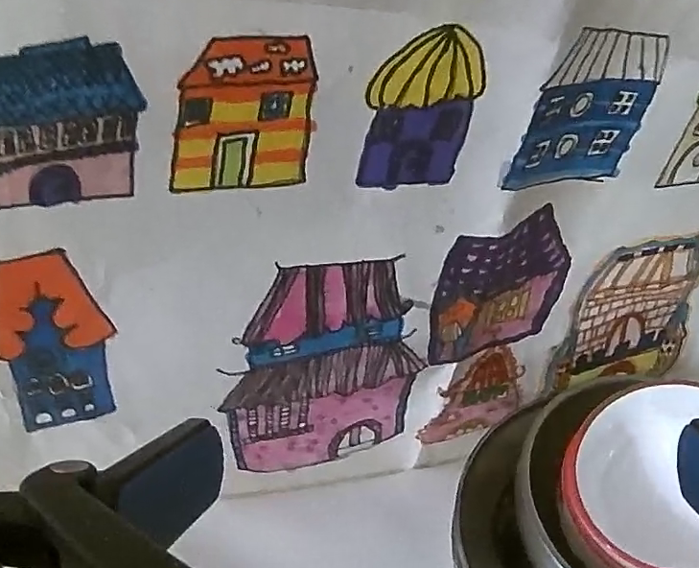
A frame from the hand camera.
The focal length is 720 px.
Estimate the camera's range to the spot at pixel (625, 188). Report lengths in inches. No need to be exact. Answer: 10
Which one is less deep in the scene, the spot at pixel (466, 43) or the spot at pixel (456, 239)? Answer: spot at pixel (466, 43)
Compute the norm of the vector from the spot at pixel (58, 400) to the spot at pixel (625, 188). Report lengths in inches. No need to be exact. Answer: 9
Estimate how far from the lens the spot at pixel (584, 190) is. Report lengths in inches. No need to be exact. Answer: 10
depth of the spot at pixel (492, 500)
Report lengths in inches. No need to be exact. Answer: 11
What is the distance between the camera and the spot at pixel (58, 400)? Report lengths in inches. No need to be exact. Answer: 10
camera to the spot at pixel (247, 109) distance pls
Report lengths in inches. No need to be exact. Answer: 8
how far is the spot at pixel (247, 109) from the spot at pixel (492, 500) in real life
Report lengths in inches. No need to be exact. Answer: 7
